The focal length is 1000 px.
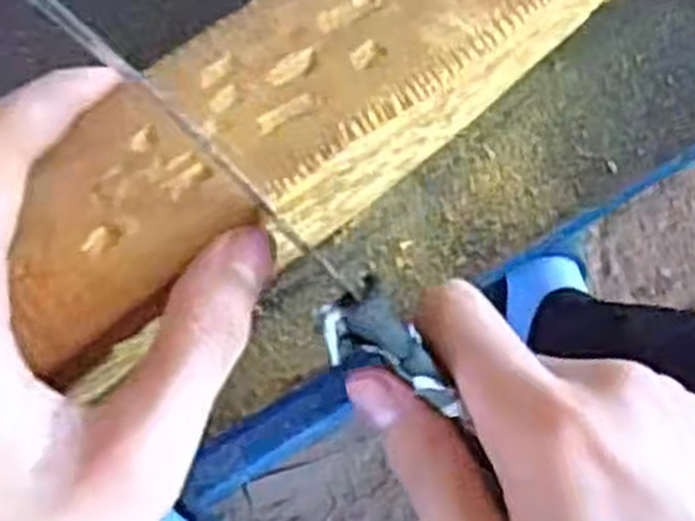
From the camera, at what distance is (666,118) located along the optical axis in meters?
0.281

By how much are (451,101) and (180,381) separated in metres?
0.104

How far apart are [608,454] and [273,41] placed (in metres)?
0.132

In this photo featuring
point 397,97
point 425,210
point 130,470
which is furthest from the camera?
point 425,210

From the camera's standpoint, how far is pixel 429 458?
238 millimetres

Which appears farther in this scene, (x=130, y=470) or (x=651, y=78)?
(x=651, y=78)

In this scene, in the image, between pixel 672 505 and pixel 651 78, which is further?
pixel 651 78

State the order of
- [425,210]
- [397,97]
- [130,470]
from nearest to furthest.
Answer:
[130,470] → [397,97] → [425,210]

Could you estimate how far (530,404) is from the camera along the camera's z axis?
224 millimetres

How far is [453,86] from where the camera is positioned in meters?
0.259

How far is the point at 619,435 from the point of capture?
0.731 ft

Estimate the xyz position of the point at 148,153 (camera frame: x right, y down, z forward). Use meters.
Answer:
(-0.048, -0.026, 0.253)

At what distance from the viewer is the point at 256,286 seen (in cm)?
24.0

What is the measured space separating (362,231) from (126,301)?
0.234 feet

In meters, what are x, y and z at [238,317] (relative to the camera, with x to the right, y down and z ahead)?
(-0.024, 0.013, 0.231)

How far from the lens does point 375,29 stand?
25.8 cm

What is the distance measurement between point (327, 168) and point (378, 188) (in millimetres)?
33

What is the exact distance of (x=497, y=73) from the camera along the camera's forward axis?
272 millimetres

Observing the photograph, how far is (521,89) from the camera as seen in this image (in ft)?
0.959

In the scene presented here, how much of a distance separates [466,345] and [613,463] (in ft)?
0.145

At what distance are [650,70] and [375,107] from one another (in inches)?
3.65

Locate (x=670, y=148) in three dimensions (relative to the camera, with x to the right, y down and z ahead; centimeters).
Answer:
(9.3, -3.2, 27.8)
